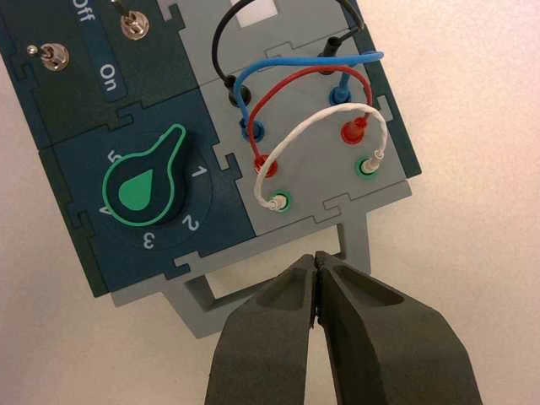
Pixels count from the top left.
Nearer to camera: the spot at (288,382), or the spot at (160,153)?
the spot at (288,382)
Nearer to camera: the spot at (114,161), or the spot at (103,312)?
the spot at (114,161)
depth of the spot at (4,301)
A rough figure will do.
roughly 33 centimetres
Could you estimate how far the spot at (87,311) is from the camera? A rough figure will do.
roughly 32 centimetres
